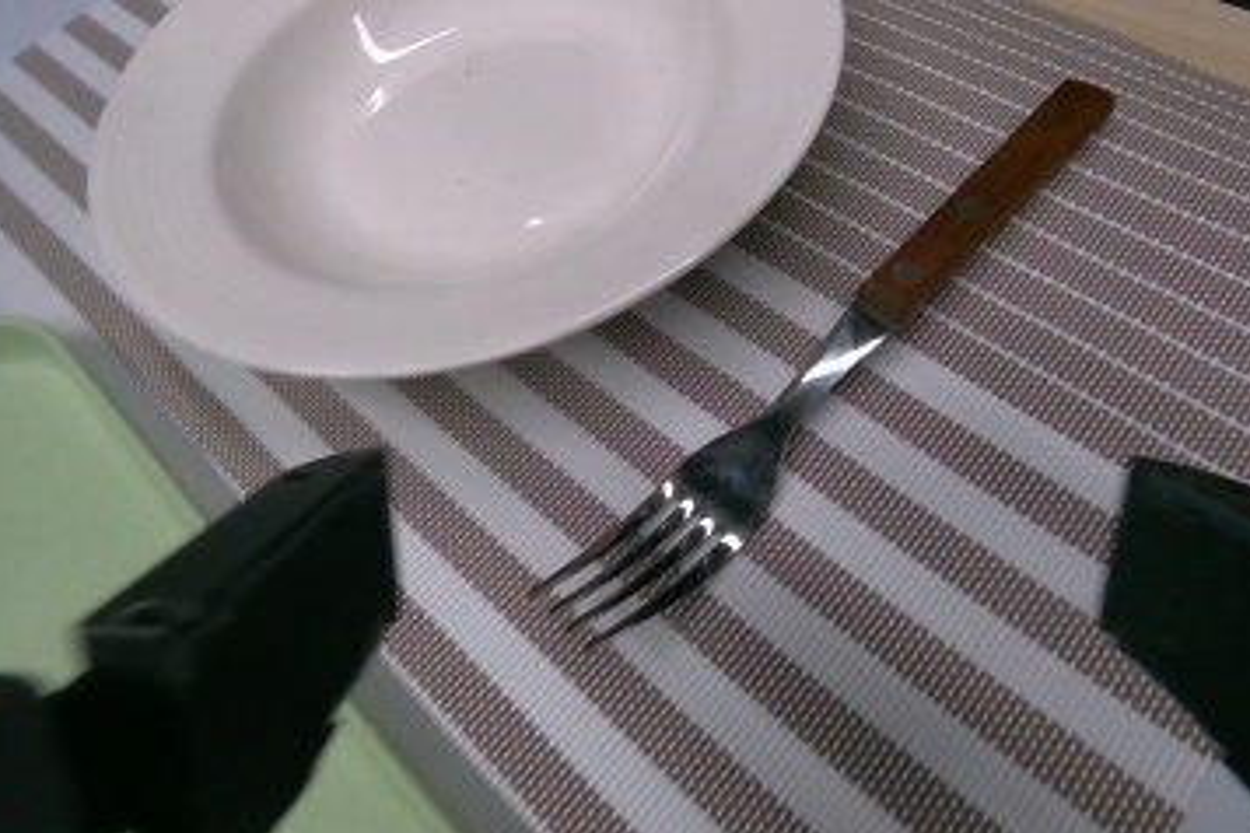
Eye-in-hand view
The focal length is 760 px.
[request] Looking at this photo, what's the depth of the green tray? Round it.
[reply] From the viewpoint of this photo, the green tray is 20 cm away.
